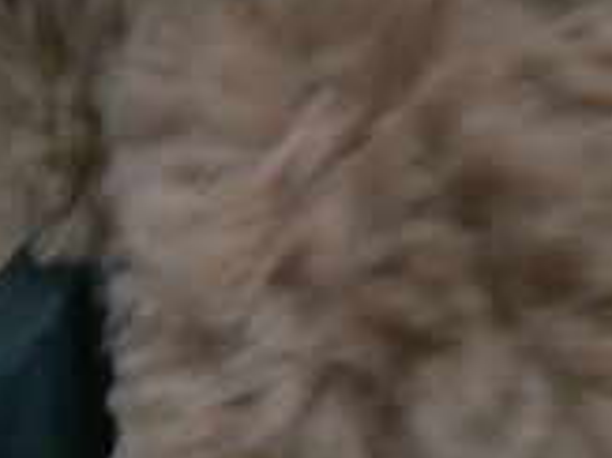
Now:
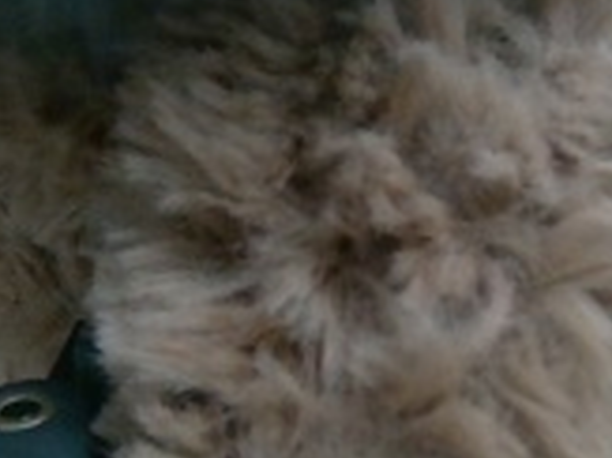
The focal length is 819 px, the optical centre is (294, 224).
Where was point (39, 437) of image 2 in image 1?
on the gripper
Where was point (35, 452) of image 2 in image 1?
on the gripper
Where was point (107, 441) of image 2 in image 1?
on the gripper
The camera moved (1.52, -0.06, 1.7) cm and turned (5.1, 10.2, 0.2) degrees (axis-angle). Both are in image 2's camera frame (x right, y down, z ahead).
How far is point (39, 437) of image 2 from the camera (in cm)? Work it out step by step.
Same point in image 1: it moves with the camera, so can't triangulate
Depth ≈ 7.1 cm
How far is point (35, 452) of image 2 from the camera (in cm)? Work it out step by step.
Same point in image 1: it moves with the camera, so can't triangulate
Depth ≈ 6.9 cm
